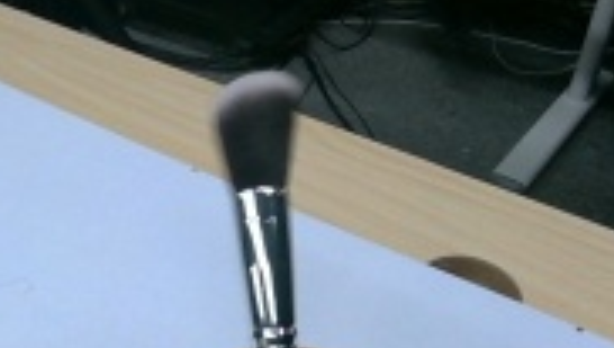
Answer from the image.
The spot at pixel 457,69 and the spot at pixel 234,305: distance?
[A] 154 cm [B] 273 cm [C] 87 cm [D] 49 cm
A
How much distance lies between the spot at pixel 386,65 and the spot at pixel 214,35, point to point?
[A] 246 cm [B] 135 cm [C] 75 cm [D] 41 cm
D
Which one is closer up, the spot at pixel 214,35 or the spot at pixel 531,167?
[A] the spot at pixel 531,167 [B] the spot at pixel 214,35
A
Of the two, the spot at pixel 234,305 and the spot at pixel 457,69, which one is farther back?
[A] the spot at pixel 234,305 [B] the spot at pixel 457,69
B
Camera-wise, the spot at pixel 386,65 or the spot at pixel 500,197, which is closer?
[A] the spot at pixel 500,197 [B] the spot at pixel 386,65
A
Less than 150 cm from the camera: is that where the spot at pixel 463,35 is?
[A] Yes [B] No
B
